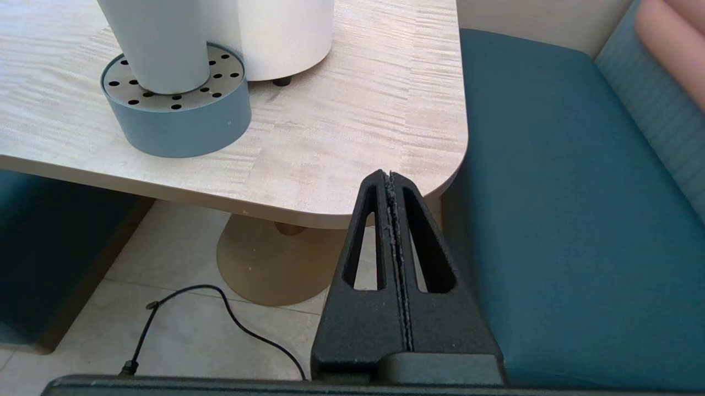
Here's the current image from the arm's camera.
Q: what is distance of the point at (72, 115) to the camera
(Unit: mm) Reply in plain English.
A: The z-distance from the camera to the point at (72, 115) is 331 millimetres.
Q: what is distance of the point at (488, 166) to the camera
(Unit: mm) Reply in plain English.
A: The z-distance from the camera to the point at (488, 166) is 753 millimetres.
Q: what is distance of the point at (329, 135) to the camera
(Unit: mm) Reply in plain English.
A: The z-distance from the camera to the point at (329, 135) is 338 millimetres.
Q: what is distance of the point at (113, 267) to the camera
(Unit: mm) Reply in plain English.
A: The z-distance from the camera to the point at (113, 267) is 945 millimetres.
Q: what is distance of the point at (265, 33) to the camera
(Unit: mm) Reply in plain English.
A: The z-distance from the camera to the point at (265, 33) is 342 millimetres.
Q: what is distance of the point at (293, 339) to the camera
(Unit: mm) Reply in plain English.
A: The z-distance from the camera to the point at (293, 339) is 881 millimetres.
